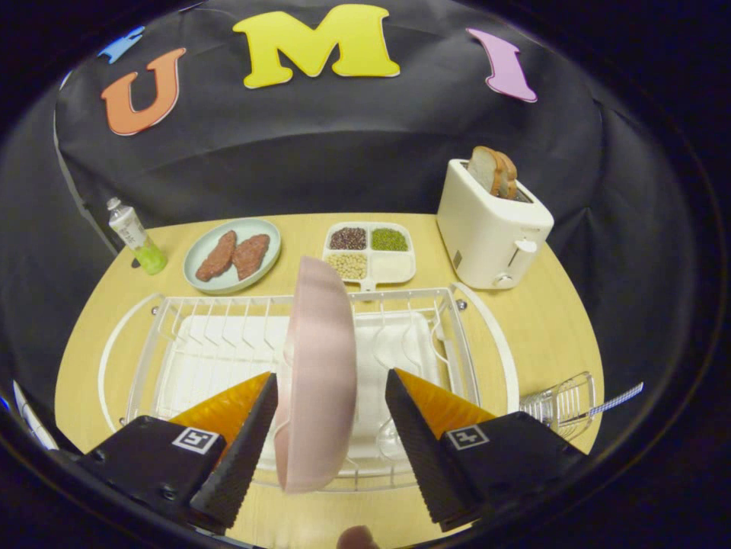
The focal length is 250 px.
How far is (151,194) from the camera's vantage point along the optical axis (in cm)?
48.8

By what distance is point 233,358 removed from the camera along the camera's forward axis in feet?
0.962

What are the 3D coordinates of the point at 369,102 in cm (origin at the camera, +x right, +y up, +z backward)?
(2.8, 43.4, -41.0)

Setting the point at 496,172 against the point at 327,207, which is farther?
the point at 327,207

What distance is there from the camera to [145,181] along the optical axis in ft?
1.459

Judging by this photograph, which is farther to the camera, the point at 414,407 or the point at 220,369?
the point at 220,369

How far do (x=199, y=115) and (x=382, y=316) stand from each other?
64.1 cm

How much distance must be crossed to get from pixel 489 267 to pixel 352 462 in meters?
0.360

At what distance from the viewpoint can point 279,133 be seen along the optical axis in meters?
0.446

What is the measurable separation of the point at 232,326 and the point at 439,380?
1.022 feet

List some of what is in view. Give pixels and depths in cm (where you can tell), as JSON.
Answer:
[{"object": "small bottle", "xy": [135, 235], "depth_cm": 31.6}, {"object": "toaster", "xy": [492, 225], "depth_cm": 30.0}, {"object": "pink plate", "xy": [318, 374]}, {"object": "green plate", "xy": [232, 255], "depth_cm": 43.0}, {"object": "checked handle", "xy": [618, 399]}, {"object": "wire basket", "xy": [562, 404]}]

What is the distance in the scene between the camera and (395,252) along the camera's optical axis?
1.467 feet

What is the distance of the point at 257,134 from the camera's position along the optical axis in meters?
0.438

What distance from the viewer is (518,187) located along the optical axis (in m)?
0.338

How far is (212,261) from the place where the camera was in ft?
1.358

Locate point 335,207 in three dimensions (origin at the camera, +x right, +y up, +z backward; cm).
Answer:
(-7.6, 20.4, -62.9)

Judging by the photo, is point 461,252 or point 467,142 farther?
point 467,142

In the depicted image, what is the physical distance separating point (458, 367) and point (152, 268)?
632 mm
